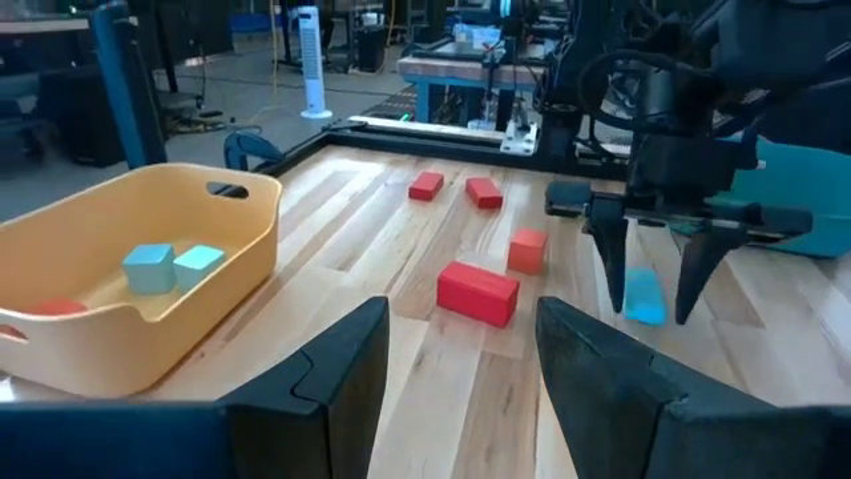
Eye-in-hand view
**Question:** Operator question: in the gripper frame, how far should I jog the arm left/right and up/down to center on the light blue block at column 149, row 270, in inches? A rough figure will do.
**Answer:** 9 inches to the left, 3 inches down

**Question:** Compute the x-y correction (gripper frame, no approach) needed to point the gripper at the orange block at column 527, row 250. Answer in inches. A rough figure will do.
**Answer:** 3 inches to the right, 3 inches down

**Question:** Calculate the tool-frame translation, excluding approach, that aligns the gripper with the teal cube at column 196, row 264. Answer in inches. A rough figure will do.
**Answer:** 8 inches to the left, 3 inches down

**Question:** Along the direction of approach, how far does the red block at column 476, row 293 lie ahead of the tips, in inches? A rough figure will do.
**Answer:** About 8 inches

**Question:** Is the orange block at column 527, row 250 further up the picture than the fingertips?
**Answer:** Yes

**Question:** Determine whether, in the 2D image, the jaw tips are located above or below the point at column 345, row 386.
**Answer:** Above

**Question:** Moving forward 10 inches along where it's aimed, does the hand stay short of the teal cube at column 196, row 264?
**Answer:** No

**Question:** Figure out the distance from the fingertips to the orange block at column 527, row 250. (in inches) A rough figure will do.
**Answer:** About 12 inches

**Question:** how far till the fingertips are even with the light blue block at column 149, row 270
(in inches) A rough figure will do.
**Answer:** About 9 inches

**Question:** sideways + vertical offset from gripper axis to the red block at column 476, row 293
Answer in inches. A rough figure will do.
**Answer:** 1 inch to the right, 4 inches down

